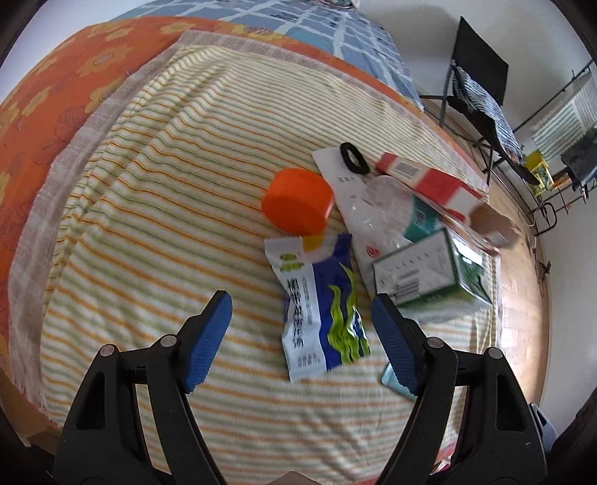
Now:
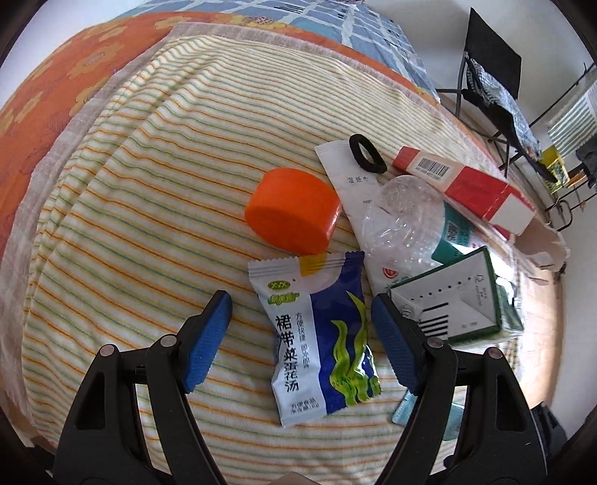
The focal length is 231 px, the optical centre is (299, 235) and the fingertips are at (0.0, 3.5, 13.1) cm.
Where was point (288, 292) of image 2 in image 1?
[295, 262]
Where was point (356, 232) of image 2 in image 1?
[344, 219]
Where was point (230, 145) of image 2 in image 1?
[242, 148]
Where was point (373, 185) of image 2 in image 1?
[358, 183]
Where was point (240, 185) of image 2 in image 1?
[253, 181]
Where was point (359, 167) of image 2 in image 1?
[347, 169]
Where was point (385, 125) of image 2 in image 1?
[370, 134]
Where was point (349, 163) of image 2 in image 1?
[340, 166]
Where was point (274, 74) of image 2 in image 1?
[276, 86]
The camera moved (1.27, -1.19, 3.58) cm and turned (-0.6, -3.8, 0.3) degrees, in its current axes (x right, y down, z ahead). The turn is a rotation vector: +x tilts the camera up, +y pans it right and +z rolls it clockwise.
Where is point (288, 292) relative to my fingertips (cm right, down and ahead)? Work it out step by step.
Same point in image 1: (295, 262)
Lens distortion: small
Without the rotation = (295, 262) rotated by (0.6, 3.8, -0.3) degrees = (310, 260)
Parallax in y = 260 - 292 = -32 px
Pixels from centre = 260 - 235 = 25 px
Depth = (focal length * move down - pixels from centre * move ahead) / parallax = (231 * (-1.19) - 25 * 3.58) / (-32) = (-274.89 - 89.5) / (-32) = -364.39 / (-32) = 11.4 cm
Right of the camera = (x - centre x) * depth / focal length = (288 - 299) * 11.4 / 231 = -0.5 cm
Down from the camera = (y - centre y) * depth / focal length = (292 - 235) * 11.4 / 231 = 2.8 cm
Offset = (right, down, depth) - fingertips = (-0.5, 2.8, 11.4) - (0.0, 3.5, 13.1) = (-0.5, -0.7, -1.7) cm
Is that point where the fingertips would close? maybe
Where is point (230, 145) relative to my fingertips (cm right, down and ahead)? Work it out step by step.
Same point in image 1: (242, 148)
Lens distortion: too large to triangulate
Depth ≈ 14.5 cm
Right of the camera ≈ -4.8 cm
Down from the camera ≈ -6.2 cm
Offset = (right, down, depth) - fingertips = (-4.8, -6.2, 14.5) - (0.0, 3.5, 13.1) = (-4.8, -9.7, 1.4) cm
Is that point where the fingertips would close? no
